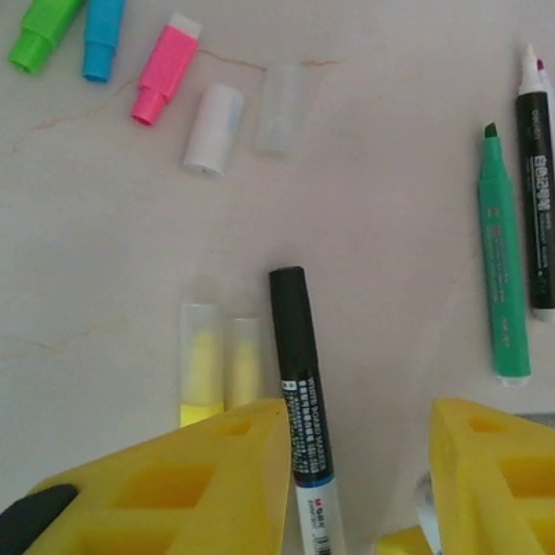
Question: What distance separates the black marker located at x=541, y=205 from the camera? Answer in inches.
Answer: ~10.3 in.

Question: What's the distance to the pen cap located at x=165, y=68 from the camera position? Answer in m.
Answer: ~0.189 m.

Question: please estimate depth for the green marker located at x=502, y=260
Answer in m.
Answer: ~0.252 m.

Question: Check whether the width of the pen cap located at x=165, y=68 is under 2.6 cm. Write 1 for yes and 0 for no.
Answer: 1

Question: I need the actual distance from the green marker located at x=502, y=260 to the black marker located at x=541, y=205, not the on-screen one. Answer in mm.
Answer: ~36 mm.

